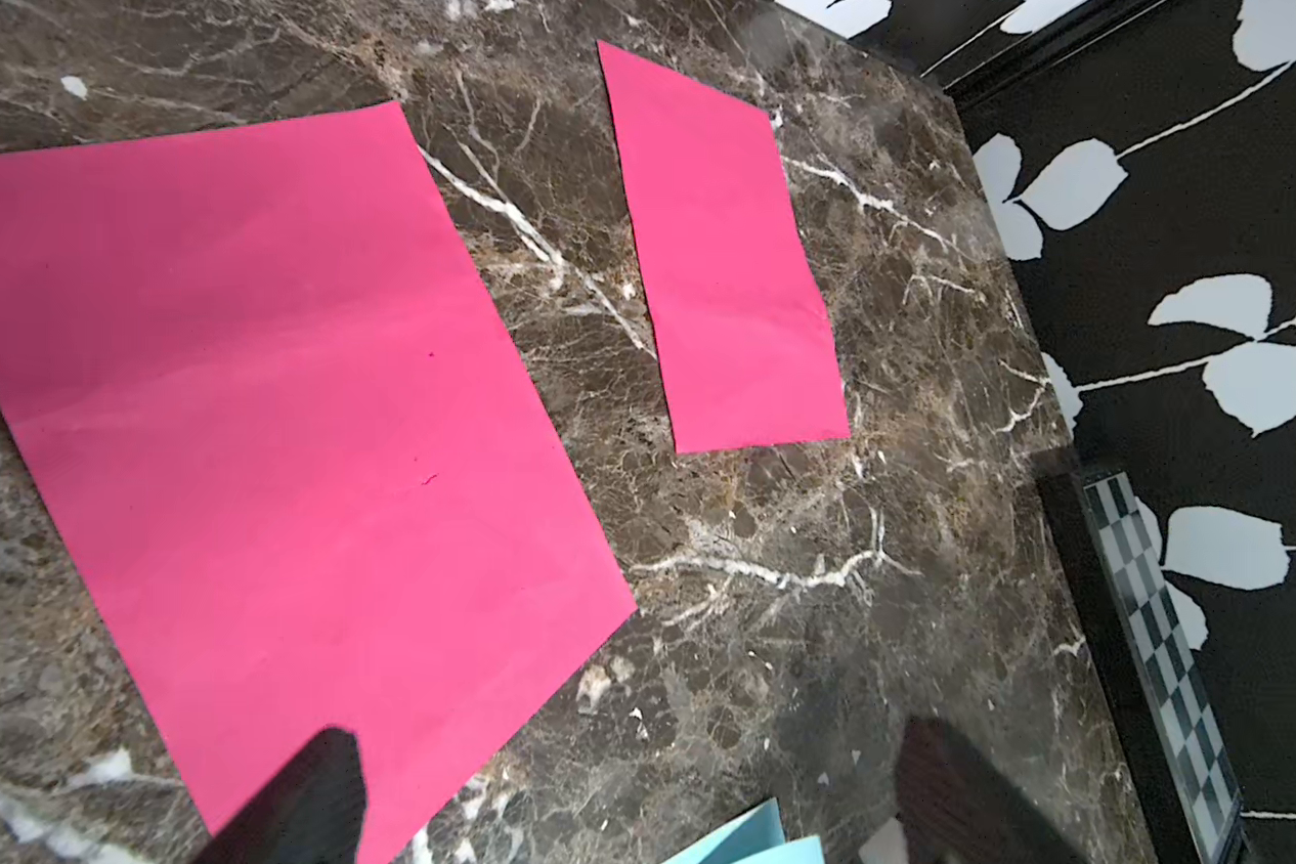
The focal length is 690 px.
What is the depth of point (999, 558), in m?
0.50
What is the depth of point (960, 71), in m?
0.78
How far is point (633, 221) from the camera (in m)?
0.34
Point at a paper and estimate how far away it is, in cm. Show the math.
Position in the image: (233, 334)
Endpoints: (139, 141), (462, 784)
Apparent size = √((462 − 139)² + (784 − 141)²) = 720 px
Actual size ≈ 20.8 cm
Depth = focal length × actual size / apparent size = 690 × 20.8 / 720 = 19.9 cm
